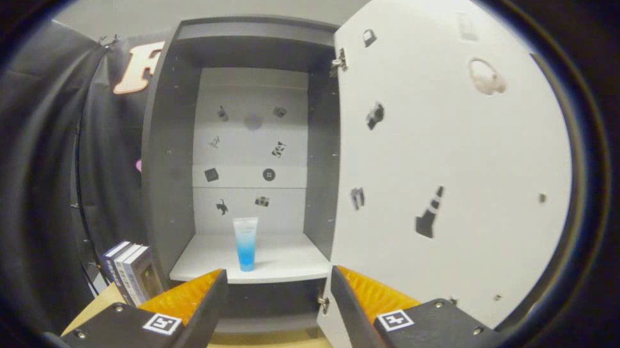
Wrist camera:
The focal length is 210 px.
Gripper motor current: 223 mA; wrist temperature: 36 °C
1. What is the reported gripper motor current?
223 mA
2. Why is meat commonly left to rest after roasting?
Resting allows the juices to redistribute, so the meat stays moist when it is carved.
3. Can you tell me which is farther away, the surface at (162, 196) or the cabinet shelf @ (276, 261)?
the cabinet shelf @ (276, 261)
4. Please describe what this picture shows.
A robotic gripper with orange pads faces an open grey cabinet whose door and back panel bear small pictures, with a tube standing inside and some books off to the left.
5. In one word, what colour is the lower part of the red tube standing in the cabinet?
Blue
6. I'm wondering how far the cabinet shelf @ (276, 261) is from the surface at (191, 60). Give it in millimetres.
roughly 645 mm
